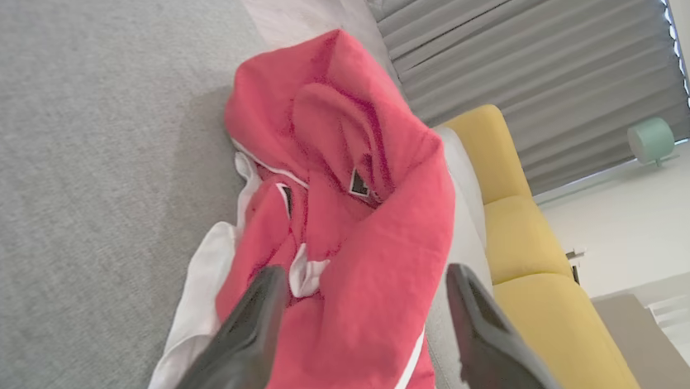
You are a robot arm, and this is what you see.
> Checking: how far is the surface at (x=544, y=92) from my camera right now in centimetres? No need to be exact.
324
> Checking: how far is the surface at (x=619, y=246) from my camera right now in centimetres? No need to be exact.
206
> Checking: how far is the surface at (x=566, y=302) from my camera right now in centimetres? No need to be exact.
133
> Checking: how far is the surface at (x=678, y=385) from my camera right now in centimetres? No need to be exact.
114
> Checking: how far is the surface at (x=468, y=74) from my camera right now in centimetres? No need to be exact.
336
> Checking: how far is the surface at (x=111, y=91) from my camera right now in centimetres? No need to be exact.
20
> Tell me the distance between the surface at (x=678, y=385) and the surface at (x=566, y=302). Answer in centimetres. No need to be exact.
41
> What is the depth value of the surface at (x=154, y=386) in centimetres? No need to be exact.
15
